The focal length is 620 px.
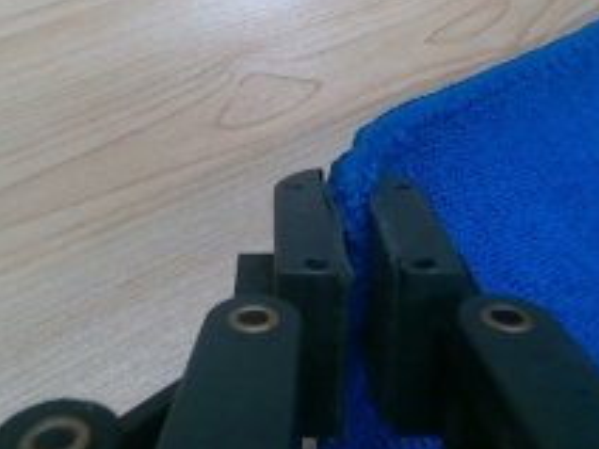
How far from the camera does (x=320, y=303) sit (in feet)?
0.262

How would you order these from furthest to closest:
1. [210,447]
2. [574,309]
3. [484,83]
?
[484,83], [574,309], [210,447]

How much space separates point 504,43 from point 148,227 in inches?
4.65

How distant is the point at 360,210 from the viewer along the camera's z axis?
0.352ft

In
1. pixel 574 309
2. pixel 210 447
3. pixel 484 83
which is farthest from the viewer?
pixel 484 83

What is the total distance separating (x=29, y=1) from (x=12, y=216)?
6.9 cm

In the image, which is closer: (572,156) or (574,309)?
(574,309)

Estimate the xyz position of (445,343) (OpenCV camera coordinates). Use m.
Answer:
(0.019, 0.015, 0.080)

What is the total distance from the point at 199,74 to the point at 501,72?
0.083 meters

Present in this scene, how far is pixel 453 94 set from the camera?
163 millimetres

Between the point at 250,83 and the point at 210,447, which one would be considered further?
the point at 250,83

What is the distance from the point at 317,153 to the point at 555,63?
77 millimetres

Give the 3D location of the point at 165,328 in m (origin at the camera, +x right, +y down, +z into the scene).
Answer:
(-0.027, 0.021, 0.125)

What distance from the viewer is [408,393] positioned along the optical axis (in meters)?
0.083

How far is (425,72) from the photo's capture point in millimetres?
171

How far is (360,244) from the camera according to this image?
0.323 feet

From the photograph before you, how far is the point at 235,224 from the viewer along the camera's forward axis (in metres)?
0.139

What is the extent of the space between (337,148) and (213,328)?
3.54 inches

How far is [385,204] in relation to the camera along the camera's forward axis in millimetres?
98

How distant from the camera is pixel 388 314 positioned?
3.29 inches

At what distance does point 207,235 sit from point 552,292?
0.073 meters

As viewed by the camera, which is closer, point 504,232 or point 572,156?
point 504,232

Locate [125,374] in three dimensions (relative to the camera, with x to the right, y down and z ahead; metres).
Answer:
(-0.034, 0.029, 0.120)
